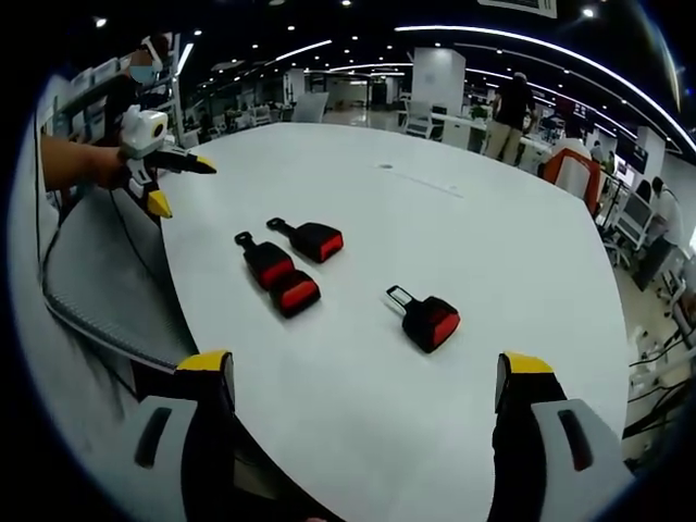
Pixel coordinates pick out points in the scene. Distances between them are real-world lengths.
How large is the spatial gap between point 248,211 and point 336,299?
32.4cm

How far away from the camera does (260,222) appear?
1.432 feet

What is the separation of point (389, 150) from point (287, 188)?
573 millimetres

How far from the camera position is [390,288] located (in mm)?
300

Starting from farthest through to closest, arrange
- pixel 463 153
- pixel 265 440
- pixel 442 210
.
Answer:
pixel 463 153 > pixel 442 210 > pixel 265 440

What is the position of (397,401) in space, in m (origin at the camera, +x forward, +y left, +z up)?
(0.185, -0.041, -0.134)

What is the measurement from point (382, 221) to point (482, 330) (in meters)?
0.28

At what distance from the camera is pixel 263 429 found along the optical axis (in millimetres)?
157

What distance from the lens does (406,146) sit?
102.8 cm

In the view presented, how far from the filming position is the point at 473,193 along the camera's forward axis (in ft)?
2.01

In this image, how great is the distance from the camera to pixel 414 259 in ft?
1.16

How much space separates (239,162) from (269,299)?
792mm

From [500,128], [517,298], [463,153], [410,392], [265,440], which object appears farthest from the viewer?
[500,128]

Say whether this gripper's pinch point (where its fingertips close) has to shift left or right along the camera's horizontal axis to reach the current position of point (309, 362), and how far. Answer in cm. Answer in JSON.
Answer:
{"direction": "left", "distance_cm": 5.0}

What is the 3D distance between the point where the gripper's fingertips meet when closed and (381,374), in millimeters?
101

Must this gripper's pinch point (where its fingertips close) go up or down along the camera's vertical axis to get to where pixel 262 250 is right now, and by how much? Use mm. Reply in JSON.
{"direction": "up", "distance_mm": 75}

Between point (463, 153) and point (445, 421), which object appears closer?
point (445, 421)

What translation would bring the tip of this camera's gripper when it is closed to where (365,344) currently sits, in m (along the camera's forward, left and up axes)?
(0.112, -0.009, -0.029)

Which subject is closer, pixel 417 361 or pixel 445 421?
pixel 445 421

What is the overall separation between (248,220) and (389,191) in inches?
13.70

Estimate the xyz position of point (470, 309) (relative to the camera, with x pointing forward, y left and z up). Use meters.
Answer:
(0.274, -0.155, -0.065)

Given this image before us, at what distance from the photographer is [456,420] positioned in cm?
16.5

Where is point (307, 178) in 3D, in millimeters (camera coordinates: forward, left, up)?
(616, 131, 230)

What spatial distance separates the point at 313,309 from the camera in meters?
0.27

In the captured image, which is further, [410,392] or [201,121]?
[201,121]

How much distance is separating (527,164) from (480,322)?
3.71 meters

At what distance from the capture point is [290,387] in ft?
0.64
